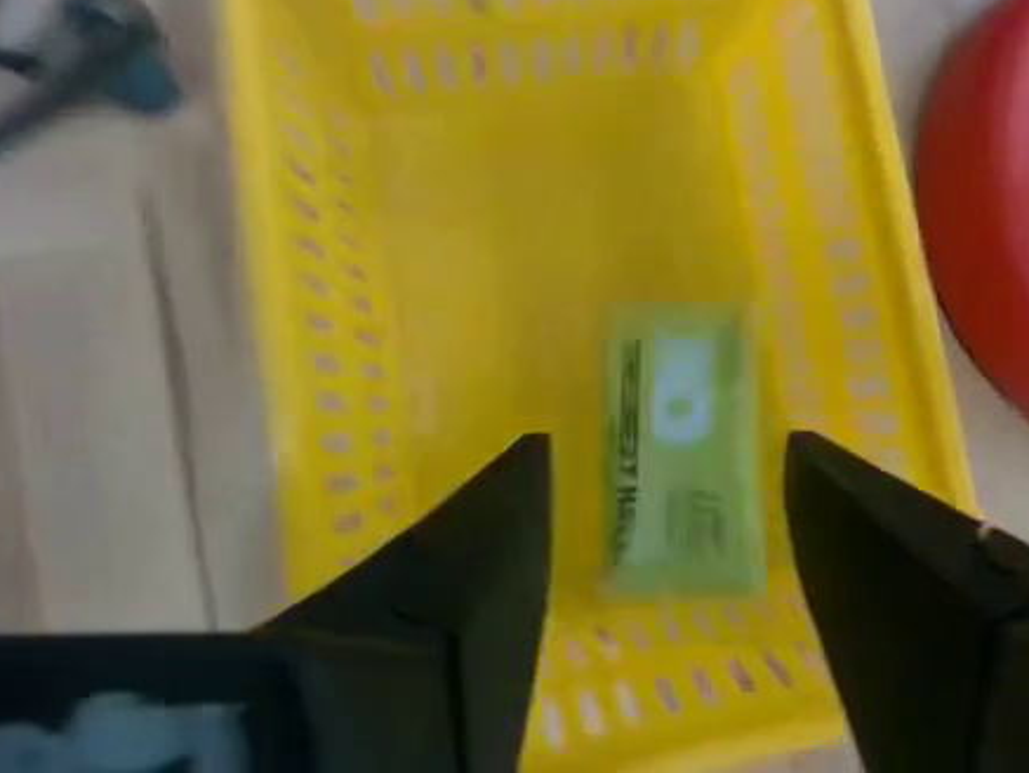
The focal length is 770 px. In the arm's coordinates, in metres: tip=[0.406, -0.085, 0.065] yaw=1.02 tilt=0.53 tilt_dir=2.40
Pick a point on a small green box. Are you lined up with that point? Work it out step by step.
Small green box: at (681, 448)
Where the gripper would land: (635, 475)
Gap right in the image ≈ 0.009 m
Gap up in the image ≈ 0.006 m
Image right, in the arm's axes = (cos(yaw), sin(yaw)) = (cos(1.02), sin(1.02)) = (0.523, 0.852)
Image up, in the arm's axes = (-sin(yaw), cos(yaw)) = (-0.852, 0.523)
Move = gap right * image right + gap up * image up = 0.009 * (0.523, 0.852) + 0.006 * (-0.852, 0.523) = (0.000, 0.011) m
Target = tip + move = (0.406, -0.085) + (0.000, 0.011) = (0.406, -0.074) m
Length of the move = sqrt(0.000^2 + 0.011^2) = 0.011 m
Lined up (within 0.02 m)? 0.011 < 0.02, so yes
